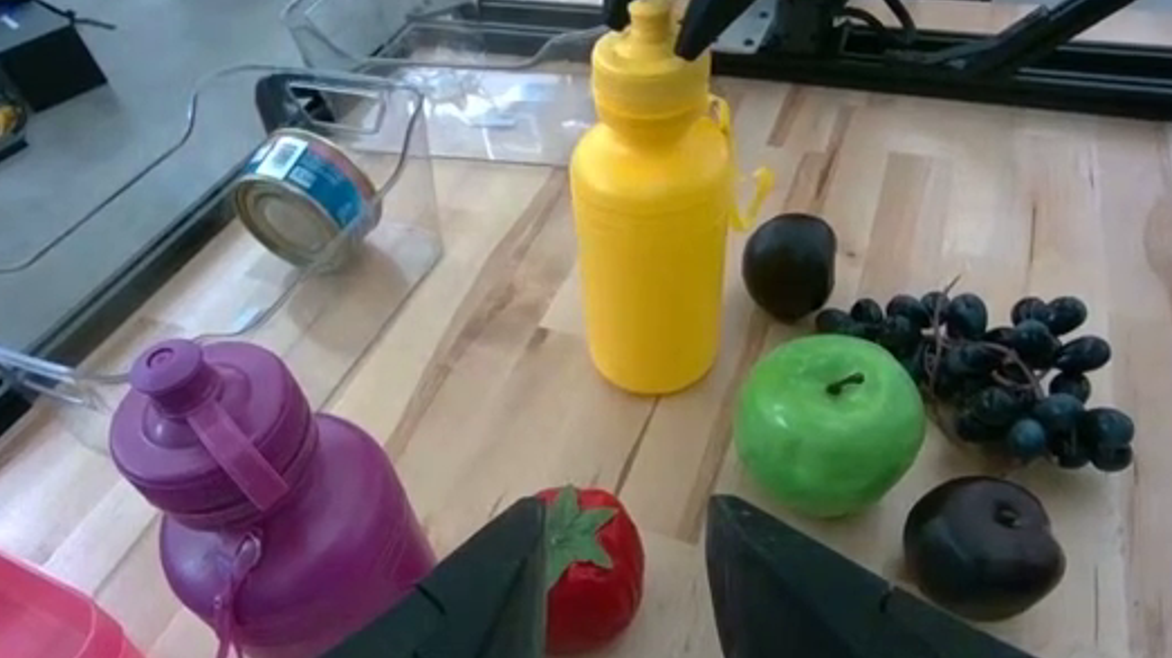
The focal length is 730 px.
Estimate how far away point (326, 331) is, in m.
0.461
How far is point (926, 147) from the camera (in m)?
0.528
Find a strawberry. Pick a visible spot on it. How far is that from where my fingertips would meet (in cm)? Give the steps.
Where the fingertips would meet: at (632, 522), depth ≈ 11.0 cm
Strawberry: at (582, 573), depth ≈ 27.3 cm
Forward = object depth - fingertip depth = 27.3 - 11.0 = 16.3 cm
Right of the fingertips ≈ -0.4 cm
Down from the fingertips ≈ 4.8 cm
Distance = √(forward² + right² + down²) = √(16.3² + (-0.4)² + 4.8²) = 17.0 cm
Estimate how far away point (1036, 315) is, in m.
0.346
